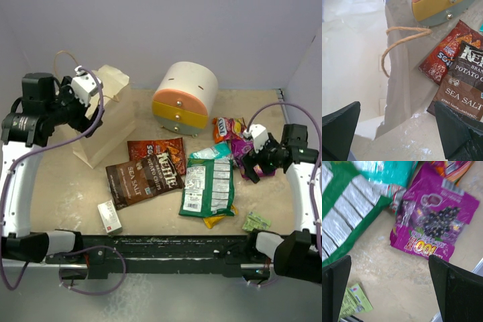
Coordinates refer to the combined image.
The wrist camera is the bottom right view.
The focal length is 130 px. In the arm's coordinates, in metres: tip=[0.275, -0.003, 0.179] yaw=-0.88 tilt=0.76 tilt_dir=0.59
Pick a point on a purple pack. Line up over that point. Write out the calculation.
Purple pack: pixel (435, 224)
Spot straight below the gripper: (383, 240)
Gap right in the picture ≈ 0.101 m
Gap up in the picture ≈ 0.037 m
Picture right, in the arm's axes = (cos(yaw), sin(yaw)) = (cos(-0.88), sin(-0.88)) = (0.637, -0.771)
Picture up, in the arm's axes = (-sin(yaw), cos(yaw)) = (0.771, 0.637)
Move = gap right · picture right + gap up · picture up = 0.101 · (0.637, -0.771) + 0.037 · (0.771, 0.637) = (0.093, -0.054) m
Target = tip + move = (0.275, -0.003) + (0.093, -0.054) = (0.368, -0.057) m
Distance to move = √(0.093² + (-0.054)²) = 0.108 m
Lined up already (within 0.02 m)? 0.108 ≥ 0.02, so no
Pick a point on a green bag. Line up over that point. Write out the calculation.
Green bag: pixel (324, 224)
Spot straight below the gripper: (383, 240)
Gap right in the picture ≈ -0.121 m
Gap up in the picture ≈ 0.038 m
Picture right, in the arm's axes = (cos(yaw), sin(yaw)) = (cos(-0.88), sin(-0.88)) = (0.637, -0.771)
Picture up, in the arm's axes = (-sin(yaw), cos(yaw)) = (0.771, 0.637)
Move = gap right · picture right + gap up · picture up = -0.121 · (0.637, -0.771) + 0.038 · (0.771, 0.637) = (-0.048, 0.117) m
Target = tip + move = (0.275, -0.003) + (-0.048, 0.117) = (0.227, 0.114) m
Distance to move = √((-0.048)² + 0.117²) = 0.126 m
Lined up already (within 0.02 m)? 0.126 ≥ 0.02, so no
